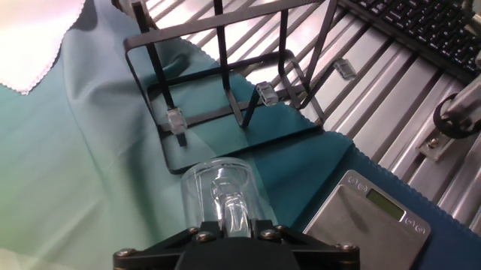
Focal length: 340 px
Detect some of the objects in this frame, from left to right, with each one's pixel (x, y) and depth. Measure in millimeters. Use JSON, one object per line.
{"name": "teal cloth", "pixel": [84, 175], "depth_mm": 393}
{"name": "black metal rack", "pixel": [298, 89], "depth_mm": 449}
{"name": "silver digital scale", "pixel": [388, 235], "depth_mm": 362}
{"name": "black keyboard", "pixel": [435, 29], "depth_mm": 478}

